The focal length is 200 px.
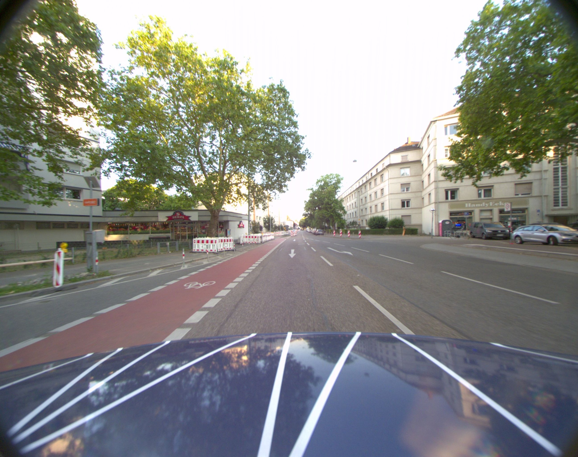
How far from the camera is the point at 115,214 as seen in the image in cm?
2385

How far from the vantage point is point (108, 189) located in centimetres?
5044

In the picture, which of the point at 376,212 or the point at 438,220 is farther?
the point at 376,212

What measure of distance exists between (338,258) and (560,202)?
108 ft

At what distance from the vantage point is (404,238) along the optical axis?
26.7 meters

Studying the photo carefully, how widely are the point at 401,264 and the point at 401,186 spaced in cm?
3509

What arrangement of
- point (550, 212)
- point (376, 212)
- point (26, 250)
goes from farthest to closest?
point (376, 212) → point (550, 212) → point (26, 250)

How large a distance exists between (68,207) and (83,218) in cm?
229

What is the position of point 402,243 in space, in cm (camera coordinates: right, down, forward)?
(1071, 117, 1927)

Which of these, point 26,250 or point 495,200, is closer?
point 26,250

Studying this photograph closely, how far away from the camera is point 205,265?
432 inches

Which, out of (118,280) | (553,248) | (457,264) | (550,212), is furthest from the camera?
(550,212)

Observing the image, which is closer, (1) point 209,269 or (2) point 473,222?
(1) point 209,269

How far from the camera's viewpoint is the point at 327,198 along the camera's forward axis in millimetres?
52734

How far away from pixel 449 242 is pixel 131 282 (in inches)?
937

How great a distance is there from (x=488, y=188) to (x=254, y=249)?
31.2 meters

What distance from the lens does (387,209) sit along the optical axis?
134ft

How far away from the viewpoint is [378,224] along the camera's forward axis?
3678 centimetres

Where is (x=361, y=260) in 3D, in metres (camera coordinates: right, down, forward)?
(3.55, 1.47, 10.07)

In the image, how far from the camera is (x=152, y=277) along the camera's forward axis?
26.6ft

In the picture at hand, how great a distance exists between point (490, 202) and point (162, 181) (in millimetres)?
36822

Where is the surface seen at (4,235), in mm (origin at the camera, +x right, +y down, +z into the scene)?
(-24224, 409, 17237)

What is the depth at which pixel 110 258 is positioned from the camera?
13.2 metres
